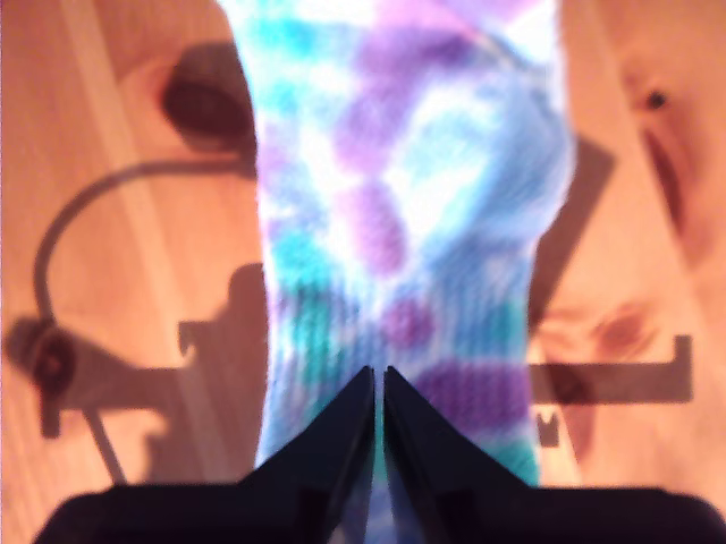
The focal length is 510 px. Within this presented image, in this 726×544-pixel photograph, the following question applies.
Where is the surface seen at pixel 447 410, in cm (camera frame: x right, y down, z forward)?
(1.9, 3.5, 12.9)

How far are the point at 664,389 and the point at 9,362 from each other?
0.18 meters

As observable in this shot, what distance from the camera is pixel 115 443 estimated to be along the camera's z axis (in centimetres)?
14.4

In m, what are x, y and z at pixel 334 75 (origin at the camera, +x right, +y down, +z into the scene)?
(-0.009, -0.050, 0.132)

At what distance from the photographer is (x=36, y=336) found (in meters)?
0.14

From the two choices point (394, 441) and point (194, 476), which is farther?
point (194, 476)

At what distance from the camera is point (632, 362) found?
0.480 ft

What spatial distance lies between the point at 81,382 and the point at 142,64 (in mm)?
92

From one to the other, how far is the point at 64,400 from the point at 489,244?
124 mm

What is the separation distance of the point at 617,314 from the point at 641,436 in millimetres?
35

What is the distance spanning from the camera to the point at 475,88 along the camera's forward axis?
0.428ft

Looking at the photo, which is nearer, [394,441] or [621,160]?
[394,441]

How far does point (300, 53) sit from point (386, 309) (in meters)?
0.07

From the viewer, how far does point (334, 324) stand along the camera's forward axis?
134mm

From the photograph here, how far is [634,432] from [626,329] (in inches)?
1.14

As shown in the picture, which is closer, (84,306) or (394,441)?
(394,441)

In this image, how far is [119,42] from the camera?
0.485 ft

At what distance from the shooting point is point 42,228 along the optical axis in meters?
0.15

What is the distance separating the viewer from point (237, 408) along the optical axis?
145 mm

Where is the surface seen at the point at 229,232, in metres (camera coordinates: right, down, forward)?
(-0.040, -0.011, 0.146)

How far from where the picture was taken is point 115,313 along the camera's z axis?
0.477 ft
